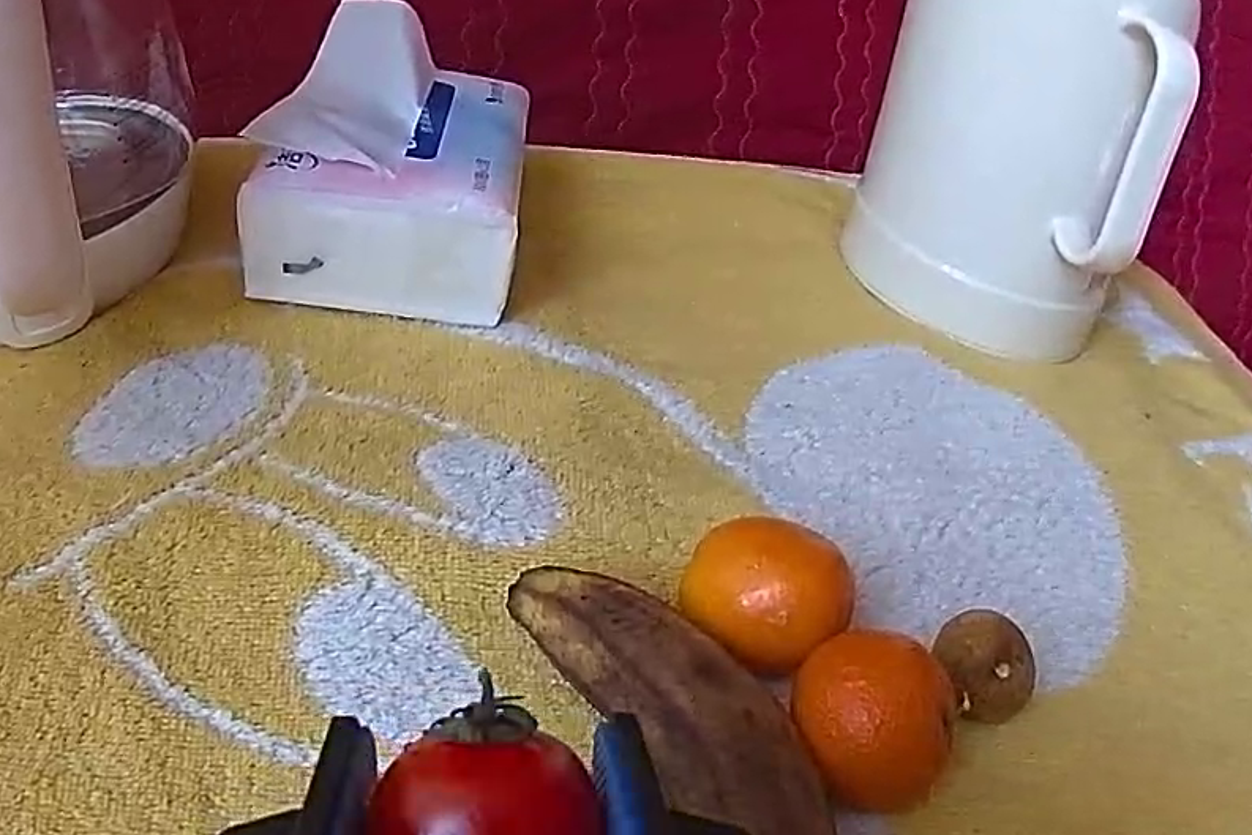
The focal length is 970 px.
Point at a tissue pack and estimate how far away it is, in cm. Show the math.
Pixel: (381, 194)
Endpoints: (256, 145), (522, 173)
Size in the image = √((522 - 256)² + (173 - 145)²) = 267 px
Physical size ≈ 9.1 cm
Depth = focal length × physical size / size in the image = 970 × 9.1 / 267 = 33.1 cm
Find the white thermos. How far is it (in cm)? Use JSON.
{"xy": [1031, 70], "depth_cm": 28.8}
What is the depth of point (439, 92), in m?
0.36
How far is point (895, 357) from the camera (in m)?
0.34
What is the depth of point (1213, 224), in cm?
74.0
